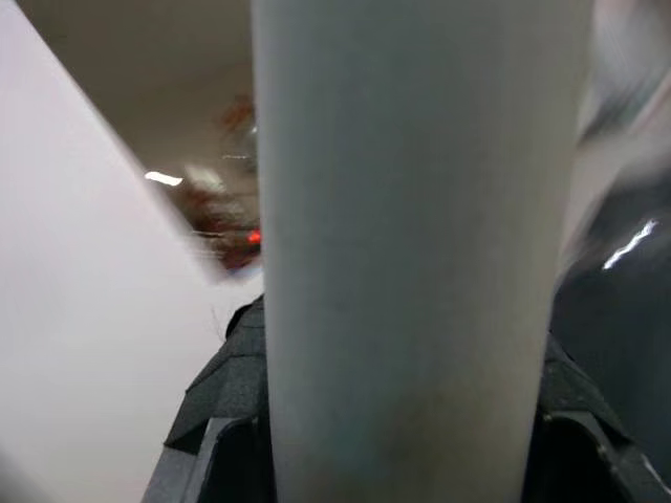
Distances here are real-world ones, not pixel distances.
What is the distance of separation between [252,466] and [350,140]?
4.8cm

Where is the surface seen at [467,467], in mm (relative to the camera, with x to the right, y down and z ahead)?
(17, 29, 56)

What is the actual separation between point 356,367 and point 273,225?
22 millimetres

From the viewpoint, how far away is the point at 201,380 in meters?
0.070

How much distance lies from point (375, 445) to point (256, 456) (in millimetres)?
18

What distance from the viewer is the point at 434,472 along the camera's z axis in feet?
0.181

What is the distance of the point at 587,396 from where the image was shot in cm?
6.5

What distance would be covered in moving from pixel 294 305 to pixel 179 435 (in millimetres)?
27

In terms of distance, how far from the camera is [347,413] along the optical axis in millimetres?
54

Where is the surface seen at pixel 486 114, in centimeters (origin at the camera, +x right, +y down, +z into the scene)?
(1.7, -1.5, 4.8)

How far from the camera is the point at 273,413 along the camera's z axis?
0.201 feet

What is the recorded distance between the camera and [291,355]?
56 mm

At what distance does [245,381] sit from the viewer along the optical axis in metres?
0.065

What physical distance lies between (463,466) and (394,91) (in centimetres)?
4.8

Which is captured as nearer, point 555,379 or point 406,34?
point 406,34

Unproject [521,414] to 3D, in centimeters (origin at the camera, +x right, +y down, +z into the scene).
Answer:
(2.5, 2.3, 5.8)

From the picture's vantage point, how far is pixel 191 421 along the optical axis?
6.2 cm

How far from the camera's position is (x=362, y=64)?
47 millimetres

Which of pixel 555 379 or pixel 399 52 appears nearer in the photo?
pixel 399 52

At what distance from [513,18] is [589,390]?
0.057 meters
